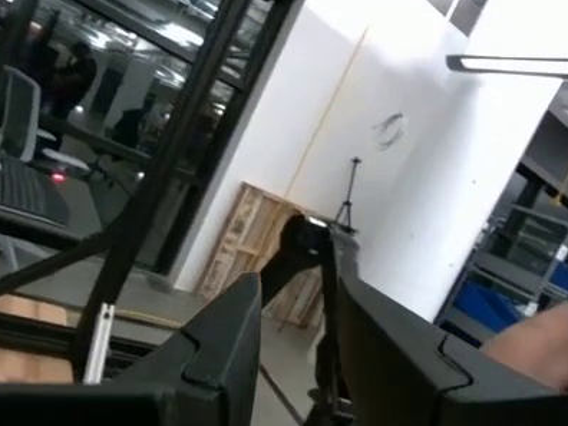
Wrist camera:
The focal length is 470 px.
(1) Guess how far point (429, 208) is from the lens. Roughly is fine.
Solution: I'd estimate 3.4 m.
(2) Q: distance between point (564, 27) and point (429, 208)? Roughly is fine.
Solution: roughly 1.4 m
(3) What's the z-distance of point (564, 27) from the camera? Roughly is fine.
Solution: 3.1 m.
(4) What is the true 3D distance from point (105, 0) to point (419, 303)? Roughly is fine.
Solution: It's about 3.1 m.
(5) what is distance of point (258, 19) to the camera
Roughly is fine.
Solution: 3.5 m, roughly.
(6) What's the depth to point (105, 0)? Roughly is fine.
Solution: Depth: 3.2 m.
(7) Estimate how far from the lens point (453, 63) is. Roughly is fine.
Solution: That's 3.1 m.
